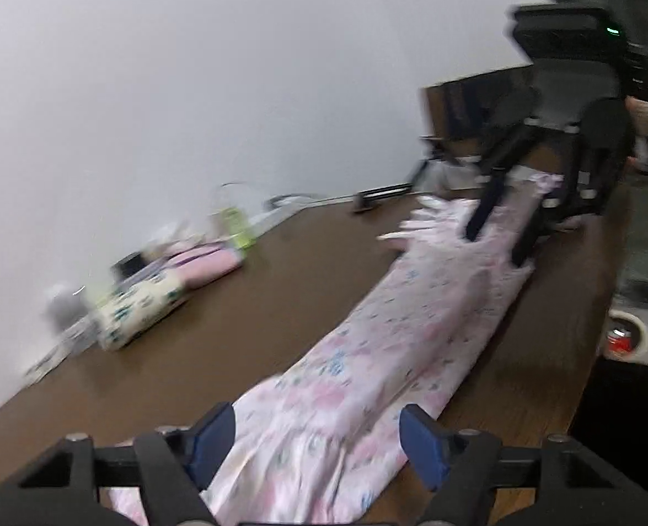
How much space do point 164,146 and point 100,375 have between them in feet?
1.721

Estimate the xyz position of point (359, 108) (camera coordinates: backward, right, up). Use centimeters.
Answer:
(-120.0, 10.9, 47.9)

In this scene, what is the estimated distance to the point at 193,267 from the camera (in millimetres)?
675

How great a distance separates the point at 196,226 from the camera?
87.1cm

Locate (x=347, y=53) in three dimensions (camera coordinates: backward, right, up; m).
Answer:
(-1.169, 0.074, 0.666)

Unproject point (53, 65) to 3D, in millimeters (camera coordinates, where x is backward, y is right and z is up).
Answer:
(-640, -550, 433)

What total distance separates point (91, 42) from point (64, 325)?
1.976 feet

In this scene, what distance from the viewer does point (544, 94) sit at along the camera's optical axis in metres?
0.267

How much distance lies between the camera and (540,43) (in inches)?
9.84

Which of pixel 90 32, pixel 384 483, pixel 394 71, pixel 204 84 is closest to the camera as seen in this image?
pixel 384 483

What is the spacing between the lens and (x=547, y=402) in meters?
0.206

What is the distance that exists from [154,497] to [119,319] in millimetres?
557

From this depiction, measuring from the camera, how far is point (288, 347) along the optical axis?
1.252 feet

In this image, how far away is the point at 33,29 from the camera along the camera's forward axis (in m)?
0.592

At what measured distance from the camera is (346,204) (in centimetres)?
83.0

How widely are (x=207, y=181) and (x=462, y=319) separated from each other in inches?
28.90

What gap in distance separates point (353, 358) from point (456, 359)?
0.076 metres

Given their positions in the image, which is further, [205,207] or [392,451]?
[205,207]

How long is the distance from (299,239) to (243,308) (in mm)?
234

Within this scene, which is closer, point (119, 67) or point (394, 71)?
point (119, 67)

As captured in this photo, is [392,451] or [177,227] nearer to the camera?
[392,451]

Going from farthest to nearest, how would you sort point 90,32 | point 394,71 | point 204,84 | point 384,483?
point 394,71
point 204,84
point 90,32
point 384,483

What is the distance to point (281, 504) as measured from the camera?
7.54 inches
